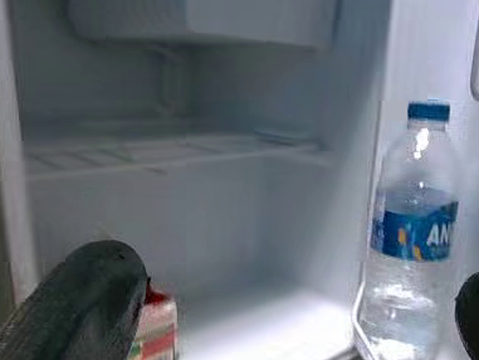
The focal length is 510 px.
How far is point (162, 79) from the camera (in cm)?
68.5
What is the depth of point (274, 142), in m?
0.56
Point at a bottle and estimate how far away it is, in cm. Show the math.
Pixel: (405, 311)
Opposite edges: (373, 234), (450, 244)
Size in the image = √((450 - 373)² + (244 - 234)²) = 78 px
True size ≈ 6.1 cm
Depth = focal length × true size / size in the image = 510 × 6.1 / 78 = 39.9 cm
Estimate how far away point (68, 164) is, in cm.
38.1
